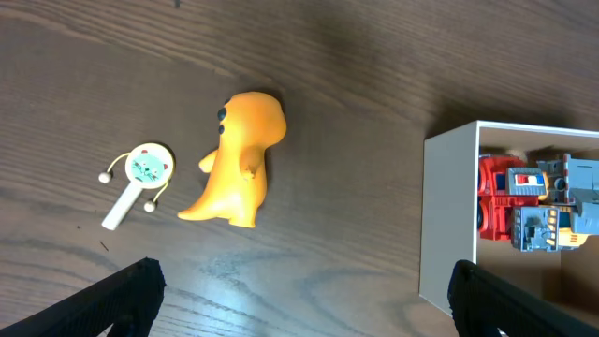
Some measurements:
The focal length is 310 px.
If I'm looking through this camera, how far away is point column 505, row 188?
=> 30.6 cm
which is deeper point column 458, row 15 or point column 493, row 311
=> Point column 458, row 15
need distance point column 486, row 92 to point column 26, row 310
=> 58.5 cm
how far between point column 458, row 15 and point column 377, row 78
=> 14.2 cm
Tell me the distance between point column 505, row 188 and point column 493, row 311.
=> 28.5 cm
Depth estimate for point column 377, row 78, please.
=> 37.5 cm
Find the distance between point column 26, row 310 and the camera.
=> 31.7 cm
